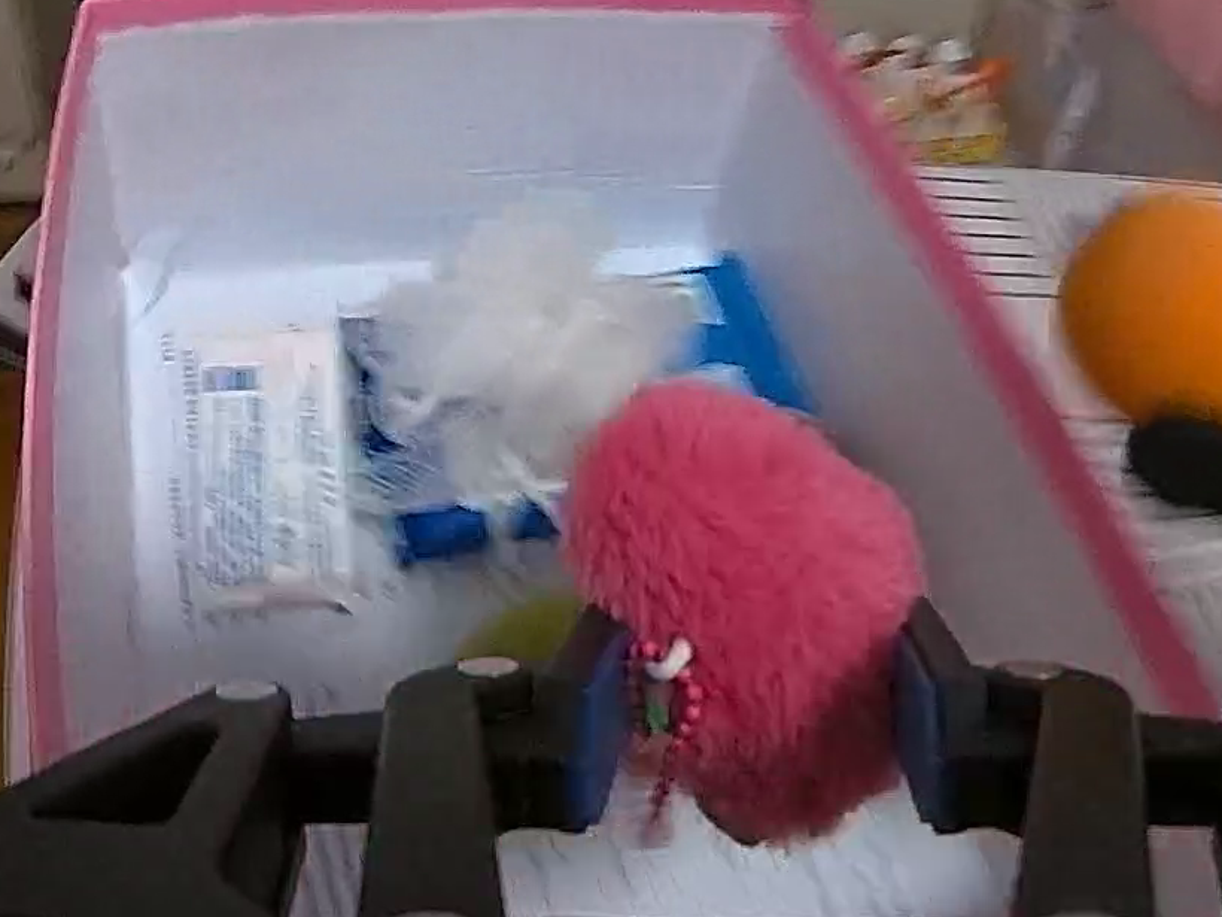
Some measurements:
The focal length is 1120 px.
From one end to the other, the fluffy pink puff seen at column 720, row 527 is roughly 6.3 cm.
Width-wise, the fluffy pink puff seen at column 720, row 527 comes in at 3.6 cm.
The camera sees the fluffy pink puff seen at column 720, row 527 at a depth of 13.9 cm.
